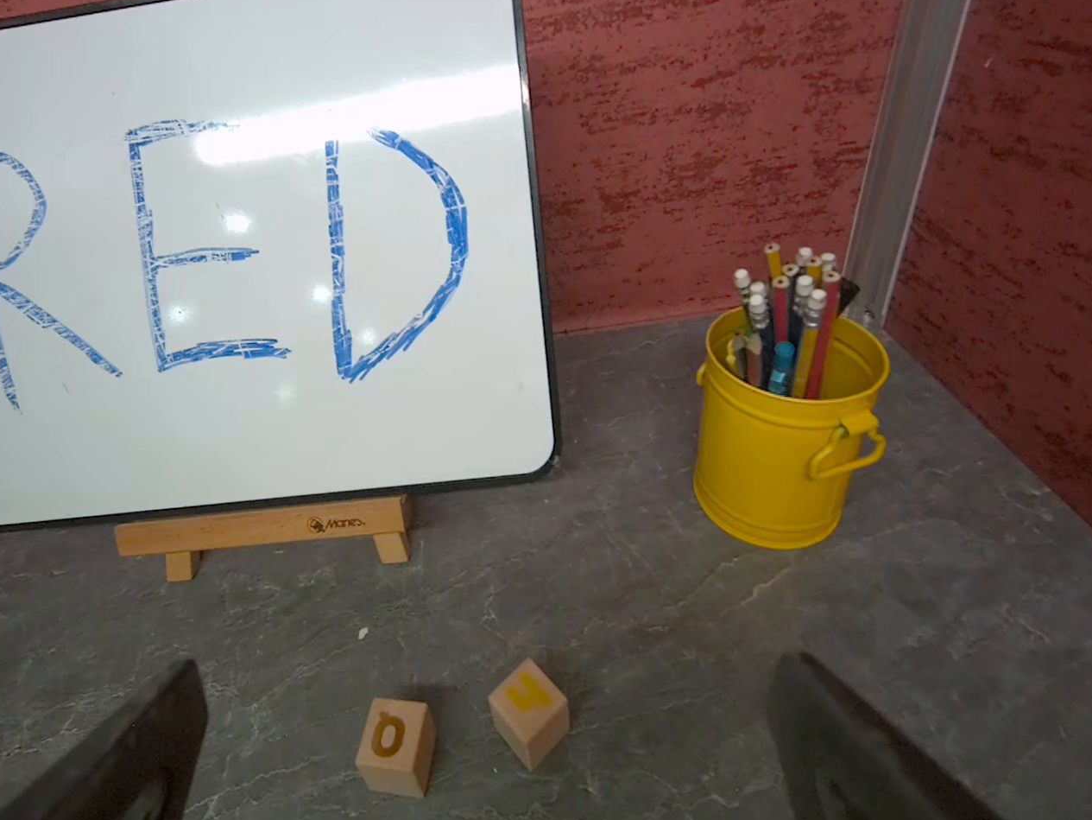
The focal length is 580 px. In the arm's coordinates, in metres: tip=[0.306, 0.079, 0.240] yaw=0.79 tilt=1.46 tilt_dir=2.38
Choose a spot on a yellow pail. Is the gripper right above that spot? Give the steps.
Yellow pail: at (782, 448)
Going straight down, the gripper lands: below the image
Offset right in the image ≈ 0.144 m
Offset up in the image ≈ 0.197 m
Image right, in the arm's axes = (cos(yaw), sin(yaw)) = (cos(0.79), sin(0.79)) = (0.704, 0.710)
Image up, in the arm's axes = (-sin(yaw), cos(yaw)) = (-0.710, 0.704)
Move = offset right × image right + offset up × image up = 0.144 × (0.704, 0.710) + 0.197 × (-0.710, 0.704) = (-0.038, 0.241) m
Goal = tip + move = (0.306, 0.079) + (-0.038, 0.241) = (0.268, 0.320) m
Length of the move = √((-0.038)² + 0.241²) = 0.244 m
Lined up (within 0.02 m)? 0.244 ≥ 0.02, so no
